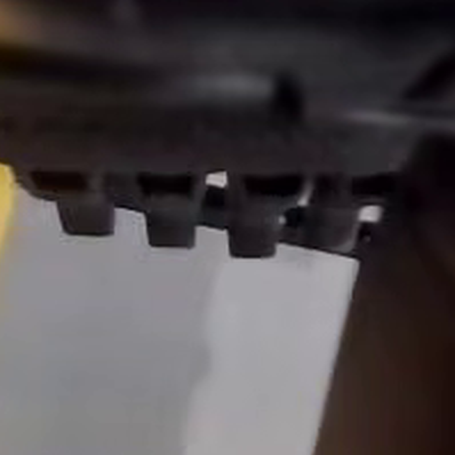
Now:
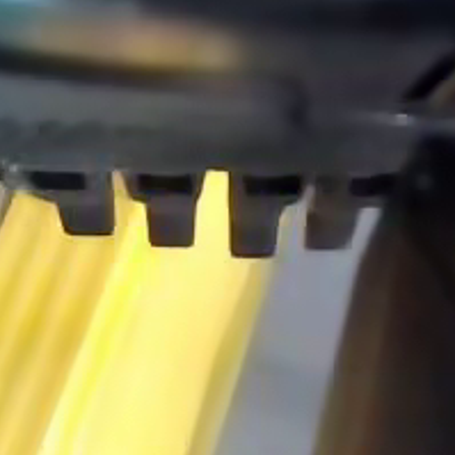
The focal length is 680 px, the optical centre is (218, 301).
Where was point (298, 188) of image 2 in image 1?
on the gripper
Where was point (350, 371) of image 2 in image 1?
on the gripper
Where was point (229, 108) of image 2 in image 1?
on the gripper
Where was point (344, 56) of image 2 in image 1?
on the gripper
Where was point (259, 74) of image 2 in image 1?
on the gripper
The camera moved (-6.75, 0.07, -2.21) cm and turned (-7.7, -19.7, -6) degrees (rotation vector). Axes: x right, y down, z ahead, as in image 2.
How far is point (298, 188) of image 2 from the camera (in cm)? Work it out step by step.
Same point in image 1: it moves with the camera, so can't triangulate
Depth ≈ 11.6 cm
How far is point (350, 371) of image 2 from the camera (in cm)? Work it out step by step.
Same point in image 1: it moves with the camera, so can't triangulate
Depth ≈ 6.5 cm
